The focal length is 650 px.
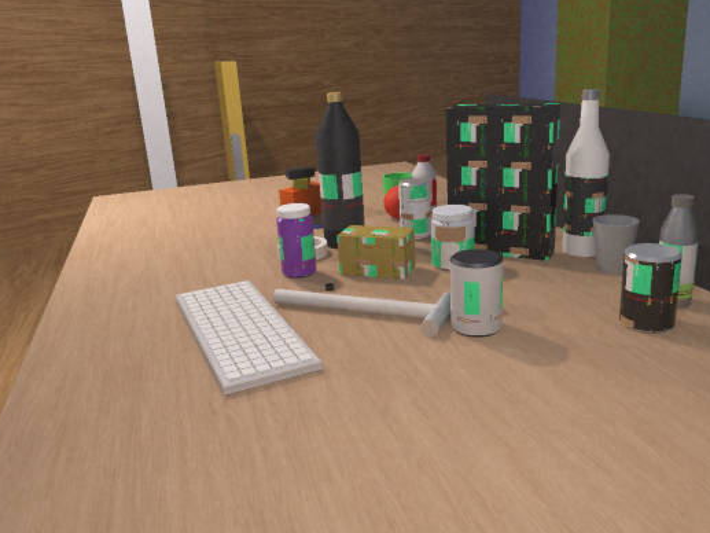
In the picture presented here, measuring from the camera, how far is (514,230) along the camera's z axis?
47.41 inches

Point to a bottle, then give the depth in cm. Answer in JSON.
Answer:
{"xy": [585, 180], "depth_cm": 115.6}

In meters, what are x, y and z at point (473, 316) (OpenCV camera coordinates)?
(0.164, 0.070, 0.897)

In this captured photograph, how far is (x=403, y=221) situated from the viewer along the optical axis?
1.367 m

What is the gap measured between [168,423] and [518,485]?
1.303 feet

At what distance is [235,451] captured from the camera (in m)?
0.692

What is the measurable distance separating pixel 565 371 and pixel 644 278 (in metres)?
0.182

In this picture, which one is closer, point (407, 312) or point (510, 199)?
point (407, 312)

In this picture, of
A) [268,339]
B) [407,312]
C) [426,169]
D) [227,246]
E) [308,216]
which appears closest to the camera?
[268,339]

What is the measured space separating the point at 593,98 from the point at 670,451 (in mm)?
695

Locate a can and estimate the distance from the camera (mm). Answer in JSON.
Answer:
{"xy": [415, 206], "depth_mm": 1339}

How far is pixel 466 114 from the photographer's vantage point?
1177mm

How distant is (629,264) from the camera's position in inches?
34.44

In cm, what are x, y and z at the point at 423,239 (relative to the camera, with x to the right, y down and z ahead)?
(14.6, -5.7, 136.8)

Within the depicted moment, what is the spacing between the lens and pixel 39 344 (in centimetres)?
98.9

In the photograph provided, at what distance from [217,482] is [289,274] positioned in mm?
577

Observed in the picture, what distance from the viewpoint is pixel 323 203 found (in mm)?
1332

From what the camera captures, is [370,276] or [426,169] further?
[426,169]

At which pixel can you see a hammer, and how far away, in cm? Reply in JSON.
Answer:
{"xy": [372, 307], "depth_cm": 99.6}

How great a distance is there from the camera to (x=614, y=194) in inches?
66.24
